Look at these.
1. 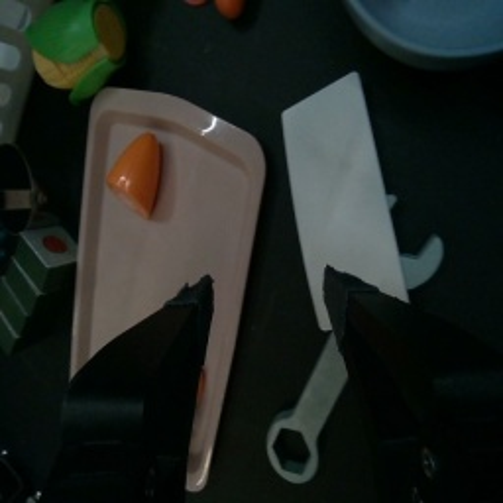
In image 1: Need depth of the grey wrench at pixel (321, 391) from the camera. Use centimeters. Looking through the camera, the grey wrench at pixel (321, 391) is about 20.1 centimeters away.
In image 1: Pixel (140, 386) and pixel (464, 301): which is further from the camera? Checking pixel (140, 386) against pixel (464, 301), the farther from the camera turns out to be pixel (464, 301).
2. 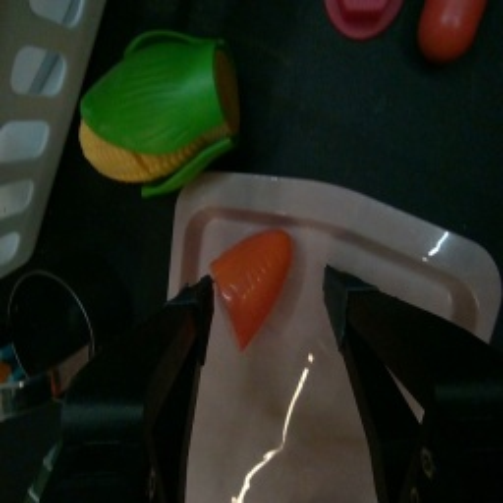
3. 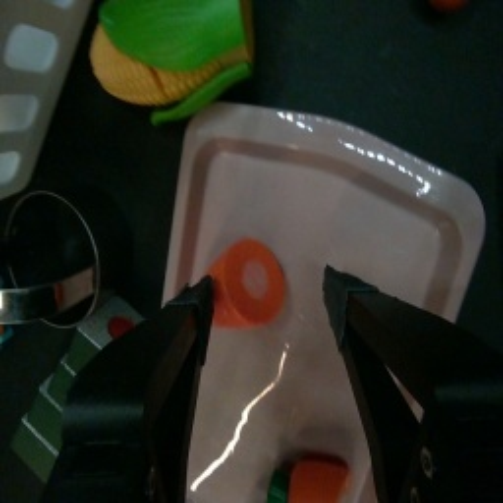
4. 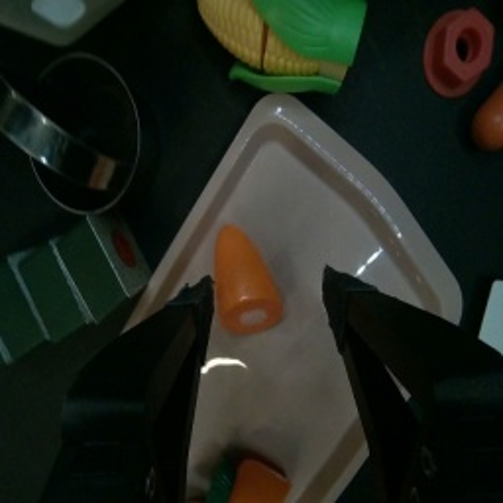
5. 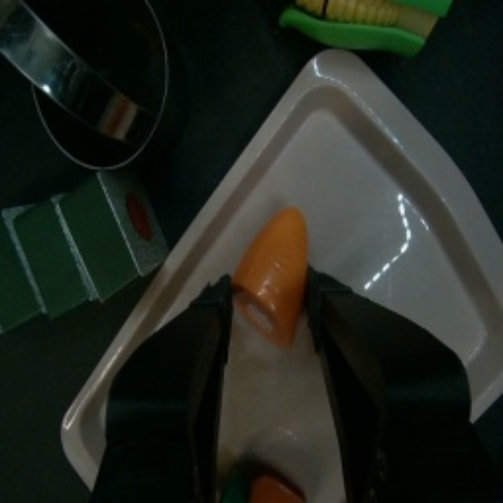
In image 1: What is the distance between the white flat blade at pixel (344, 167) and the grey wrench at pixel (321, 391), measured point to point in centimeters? In the real scene, the white flat blade at pixel (344, 167) and the grey wrench at pixel (321, 391) are separated by 10.8 centimeters, point to point.
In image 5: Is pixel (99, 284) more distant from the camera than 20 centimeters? no
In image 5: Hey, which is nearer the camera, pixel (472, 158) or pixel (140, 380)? Comparing how far pixel (472, 158) and pixel (140, 380) are from the camera, the nearer is pixel (140, 380).
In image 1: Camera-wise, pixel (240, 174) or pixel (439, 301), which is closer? Looking at pixel (240, 174) and pixel (439, 301), the camera sits closer to pixel (439, 301).
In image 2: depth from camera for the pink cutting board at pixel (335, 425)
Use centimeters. The distance from the camera to the pink cutting board at pixel (335, 425) is 16.9 centimeters.
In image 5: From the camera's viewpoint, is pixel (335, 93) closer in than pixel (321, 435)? yes
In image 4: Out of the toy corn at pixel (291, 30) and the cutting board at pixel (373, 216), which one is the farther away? In terms of distance to the camera, between the toy corn at pixel (291, 30) and the cutting board at pixel (373, 216) the larger belongs to the cutting board.
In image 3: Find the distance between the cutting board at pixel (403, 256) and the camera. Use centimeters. Looking through the camera, the cutting board at pixel (403, 256) is about 16.2 centimeters away.
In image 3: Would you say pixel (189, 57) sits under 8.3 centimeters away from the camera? no
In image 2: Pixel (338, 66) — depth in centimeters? Relative to the camera, pixel (338, 66) sits at a depth of 13.9 centimeters.
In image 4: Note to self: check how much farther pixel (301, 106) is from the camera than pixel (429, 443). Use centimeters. From the viewpoint, pixel (301, 106) is farther than pixel (429, 443) by approximately 9.2 centimeters.
